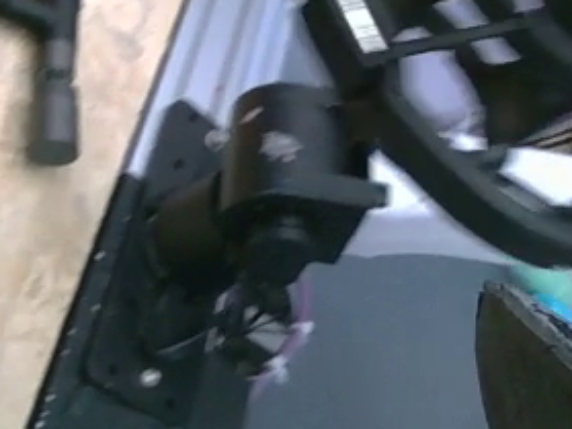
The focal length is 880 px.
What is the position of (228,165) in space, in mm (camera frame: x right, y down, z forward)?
(-28, -24, 428)

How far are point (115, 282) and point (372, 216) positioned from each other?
15.1 cm

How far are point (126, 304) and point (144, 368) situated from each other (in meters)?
0.035

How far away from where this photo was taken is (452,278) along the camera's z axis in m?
0.747

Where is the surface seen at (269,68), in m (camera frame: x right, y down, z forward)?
(-0.013, -0.110, 0.658)

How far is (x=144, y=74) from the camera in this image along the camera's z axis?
0.563 m

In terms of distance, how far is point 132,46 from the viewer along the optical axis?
56.2cm

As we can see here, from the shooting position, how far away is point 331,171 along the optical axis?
414mm

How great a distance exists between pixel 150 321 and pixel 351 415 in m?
0.176

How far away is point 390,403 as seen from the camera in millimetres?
629

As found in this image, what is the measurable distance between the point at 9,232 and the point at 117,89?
0.428 ft

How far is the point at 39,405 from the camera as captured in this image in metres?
0.432

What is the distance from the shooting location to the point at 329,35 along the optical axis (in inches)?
5.75

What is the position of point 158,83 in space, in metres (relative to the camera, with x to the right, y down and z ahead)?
(-0.083, -0.086, 0.568)

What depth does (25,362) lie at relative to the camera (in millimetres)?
435

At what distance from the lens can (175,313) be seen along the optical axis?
1.620ft
